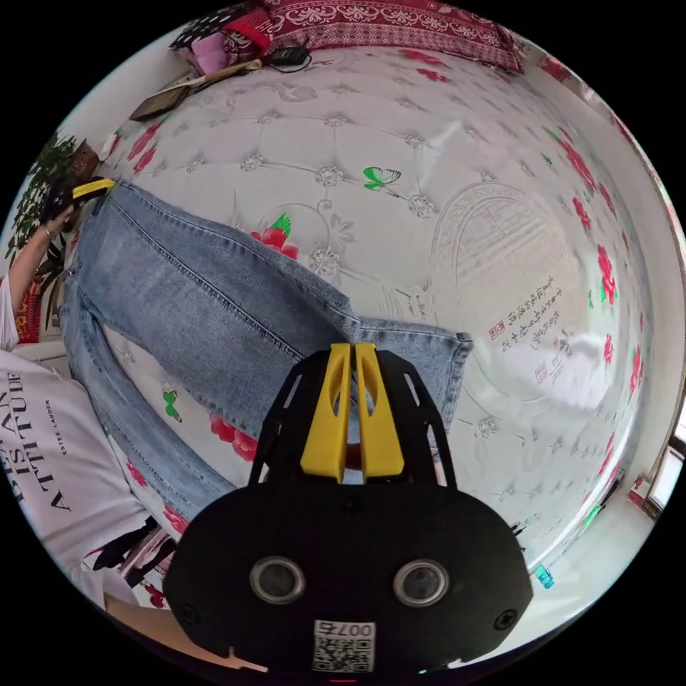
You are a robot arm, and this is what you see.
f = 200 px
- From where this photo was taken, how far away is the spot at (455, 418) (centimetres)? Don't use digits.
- twenty-three centimetres
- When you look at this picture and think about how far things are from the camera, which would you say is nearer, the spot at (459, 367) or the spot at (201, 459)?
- the spot at (459, 367)
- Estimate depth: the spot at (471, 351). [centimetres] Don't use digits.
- twenty-one centimetres
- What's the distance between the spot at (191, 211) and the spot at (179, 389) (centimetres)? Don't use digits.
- twenty-seven centimetres
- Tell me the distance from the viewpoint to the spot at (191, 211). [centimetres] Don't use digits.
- twenty-one centimetres
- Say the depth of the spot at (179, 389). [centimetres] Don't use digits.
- twenty-four centimetres
